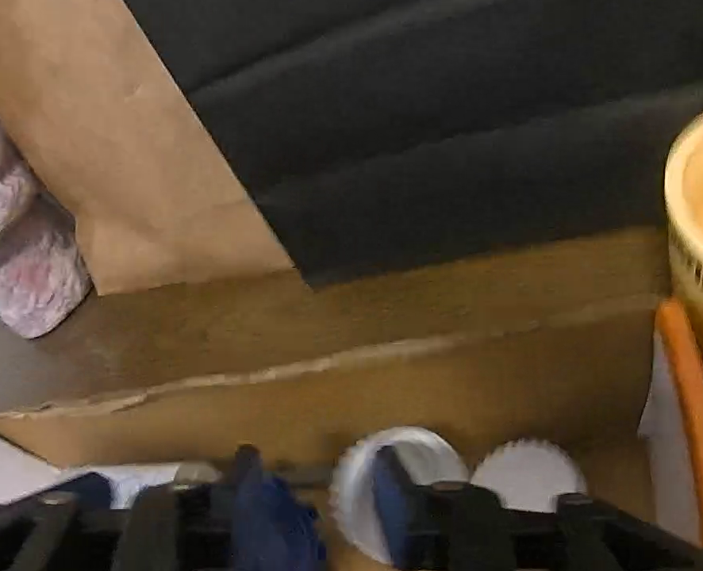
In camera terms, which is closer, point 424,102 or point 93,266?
point 424,102

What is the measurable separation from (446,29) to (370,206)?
98 millimetres

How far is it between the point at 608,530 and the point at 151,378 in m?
0.310

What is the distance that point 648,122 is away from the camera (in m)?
0.214

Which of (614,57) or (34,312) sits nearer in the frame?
(614,57)

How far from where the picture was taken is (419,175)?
264mm

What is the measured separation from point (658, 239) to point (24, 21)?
367 mm

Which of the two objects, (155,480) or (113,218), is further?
(113,218)

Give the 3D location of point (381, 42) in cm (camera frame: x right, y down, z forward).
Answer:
(1.3, -9.7, 22.3)

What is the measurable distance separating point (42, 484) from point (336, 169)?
228mm

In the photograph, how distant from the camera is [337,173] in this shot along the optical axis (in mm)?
275

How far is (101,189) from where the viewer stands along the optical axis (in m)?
0.371

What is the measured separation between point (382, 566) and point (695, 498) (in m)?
0.121

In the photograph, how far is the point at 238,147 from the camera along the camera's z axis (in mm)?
277

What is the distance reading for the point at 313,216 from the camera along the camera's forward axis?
29.7 cm

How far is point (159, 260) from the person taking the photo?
1.281 ft

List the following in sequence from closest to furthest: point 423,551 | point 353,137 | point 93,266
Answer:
point 423,551
point 353,137
point 93,266

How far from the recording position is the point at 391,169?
0.266 metres

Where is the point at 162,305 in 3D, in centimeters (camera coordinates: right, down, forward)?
(-13.0, 1.3, 39.3)

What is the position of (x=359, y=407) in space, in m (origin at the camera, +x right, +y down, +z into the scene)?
(0.003, 0.040, 0.190)

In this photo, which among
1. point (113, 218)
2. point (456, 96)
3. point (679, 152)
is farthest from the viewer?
point (113, 218)

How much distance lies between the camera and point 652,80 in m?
0.201

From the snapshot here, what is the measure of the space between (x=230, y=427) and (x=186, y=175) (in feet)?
0.566
